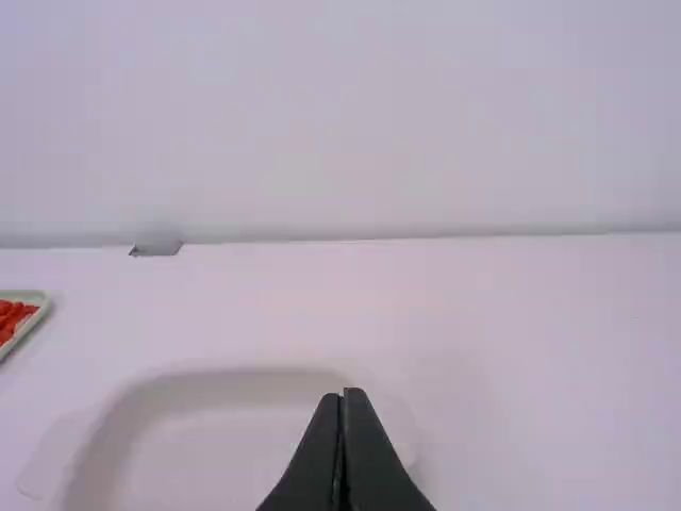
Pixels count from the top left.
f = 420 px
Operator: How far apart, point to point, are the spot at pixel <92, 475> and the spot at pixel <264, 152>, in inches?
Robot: Straight line: 15.7 inches.
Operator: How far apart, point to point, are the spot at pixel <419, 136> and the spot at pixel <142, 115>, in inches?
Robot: Straight line: 13.8 inches.
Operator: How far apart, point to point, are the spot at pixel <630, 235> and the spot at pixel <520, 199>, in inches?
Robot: Straight line: 6.5 inches.
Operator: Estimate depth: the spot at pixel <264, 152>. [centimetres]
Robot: Depth: 54.3 centimetres.
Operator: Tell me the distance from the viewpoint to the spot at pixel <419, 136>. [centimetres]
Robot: It's 53.8 centimetres away.
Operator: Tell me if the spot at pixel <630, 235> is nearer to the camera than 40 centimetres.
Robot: no
